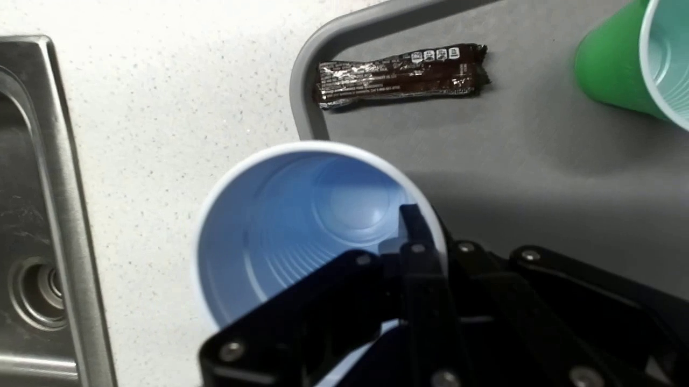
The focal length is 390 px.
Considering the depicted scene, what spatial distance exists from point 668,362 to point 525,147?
22.8 cm

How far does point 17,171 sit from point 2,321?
0.169 m

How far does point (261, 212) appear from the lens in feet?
0.611

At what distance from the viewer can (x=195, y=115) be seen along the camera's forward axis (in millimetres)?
328

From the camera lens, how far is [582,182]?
294 mm

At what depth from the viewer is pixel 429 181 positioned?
310mm

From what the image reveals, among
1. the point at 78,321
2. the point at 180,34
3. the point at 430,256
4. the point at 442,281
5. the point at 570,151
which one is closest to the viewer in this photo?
the point at 442,281

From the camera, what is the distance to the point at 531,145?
11.61 inches

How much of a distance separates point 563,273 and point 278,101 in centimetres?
25.3

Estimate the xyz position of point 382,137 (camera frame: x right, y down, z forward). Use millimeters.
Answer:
(28, -44, 309)

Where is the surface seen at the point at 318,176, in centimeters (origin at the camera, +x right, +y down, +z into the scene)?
(-1.5, -0.9, 21.5)

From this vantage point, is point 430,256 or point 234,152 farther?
point 234,152

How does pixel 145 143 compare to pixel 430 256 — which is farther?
pixel 145 143

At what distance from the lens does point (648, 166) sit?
28.5 cm

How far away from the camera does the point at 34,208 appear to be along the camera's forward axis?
37.7cm

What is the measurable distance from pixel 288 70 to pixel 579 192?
0.789ft

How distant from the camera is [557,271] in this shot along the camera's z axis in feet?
0.370

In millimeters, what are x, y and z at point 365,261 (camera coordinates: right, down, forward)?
(5, 21, 120)

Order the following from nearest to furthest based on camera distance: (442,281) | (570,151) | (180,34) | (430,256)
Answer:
1. (442,281)
2. (430,256)
3. (570,151)
4. (180,34)

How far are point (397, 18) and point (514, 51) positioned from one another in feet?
0.287

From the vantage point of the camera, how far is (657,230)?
29.3 centimetres

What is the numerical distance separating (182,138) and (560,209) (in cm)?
30.9
